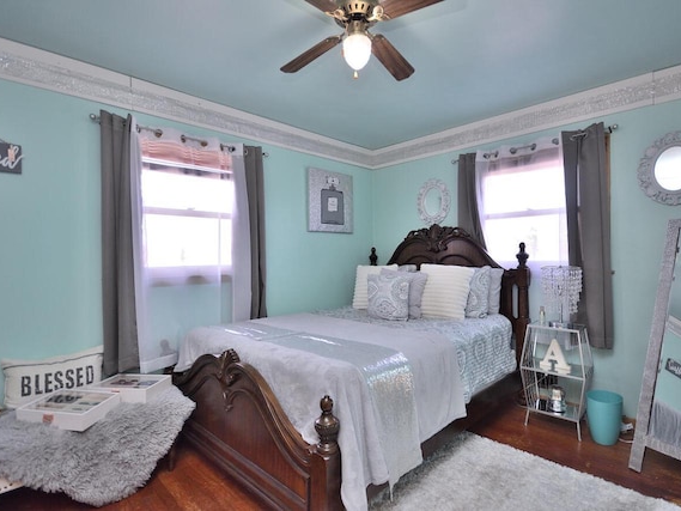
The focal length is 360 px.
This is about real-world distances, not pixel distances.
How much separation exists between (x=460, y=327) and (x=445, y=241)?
1202mm

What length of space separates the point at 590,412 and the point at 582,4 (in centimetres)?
250

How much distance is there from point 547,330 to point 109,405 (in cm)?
306

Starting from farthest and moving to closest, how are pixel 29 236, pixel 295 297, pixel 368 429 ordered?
pixel 295 297 > pixel 29 236 > pixel 368 429

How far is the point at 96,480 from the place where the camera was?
6.15ft

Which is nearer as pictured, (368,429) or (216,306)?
(368,429)

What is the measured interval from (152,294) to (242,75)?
1.74m

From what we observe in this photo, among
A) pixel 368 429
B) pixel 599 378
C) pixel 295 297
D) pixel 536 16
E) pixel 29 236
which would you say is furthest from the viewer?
pixel 295 297

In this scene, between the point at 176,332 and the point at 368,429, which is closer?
the point at 368,429

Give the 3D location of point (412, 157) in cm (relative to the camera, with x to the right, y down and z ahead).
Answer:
(82, -112, 404)

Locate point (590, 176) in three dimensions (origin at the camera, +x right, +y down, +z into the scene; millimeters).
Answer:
(1945, -614, 2726)

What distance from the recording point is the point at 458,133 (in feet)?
11.8

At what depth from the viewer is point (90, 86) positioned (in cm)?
250

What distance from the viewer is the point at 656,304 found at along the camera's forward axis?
2.21 meters

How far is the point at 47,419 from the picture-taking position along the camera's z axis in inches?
77.6

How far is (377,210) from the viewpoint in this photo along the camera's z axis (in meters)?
4.47

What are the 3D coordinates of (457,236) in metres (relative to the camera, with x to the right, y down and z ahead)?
(1.16, -0.19, 3.50)

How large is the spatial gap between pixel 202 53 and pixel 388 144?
7.89ft

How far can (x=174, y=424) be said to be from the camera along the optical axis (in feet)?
7.04

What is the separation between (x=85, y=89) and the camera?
97.6 inches

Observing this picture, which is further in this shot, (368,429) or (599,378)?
(599,378)

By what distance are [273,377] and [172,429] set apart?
2.60 ft

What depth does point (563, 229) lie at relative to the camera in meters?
2.89
